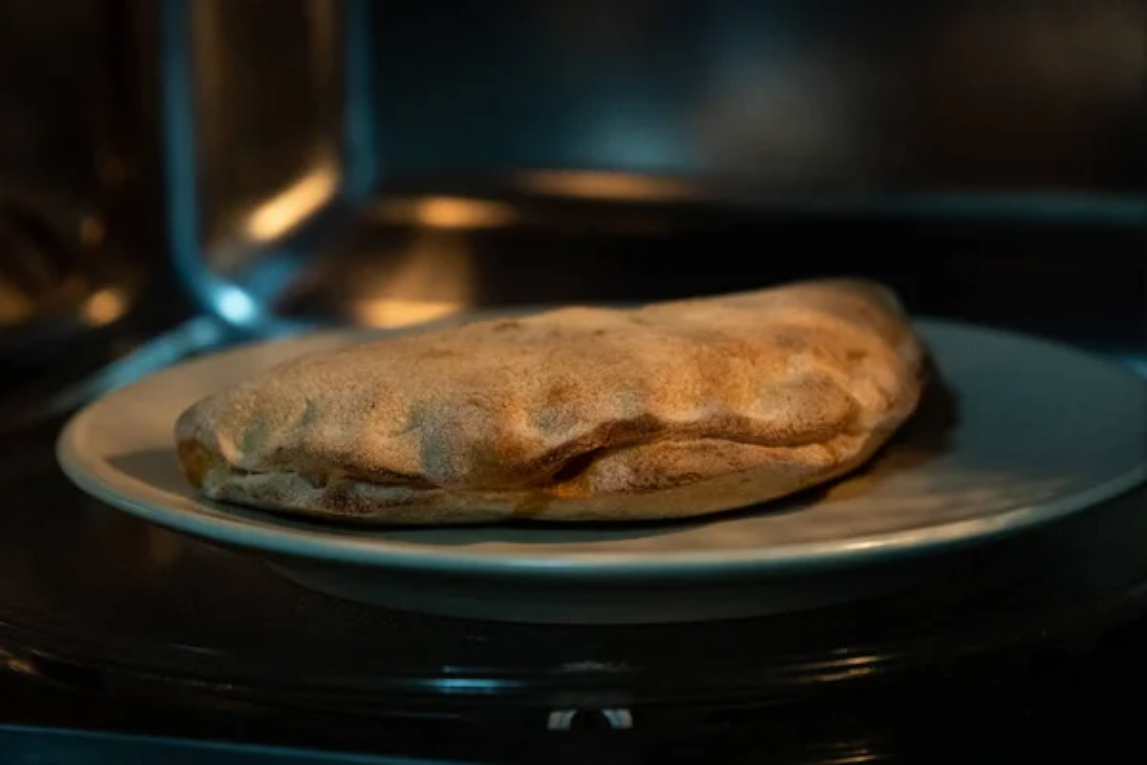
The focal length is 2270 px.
I need the length of the golden brown crust. No need to be exact.
17 centimetres
Range to the golden brown crust? No need to be exact.
51 centimetres
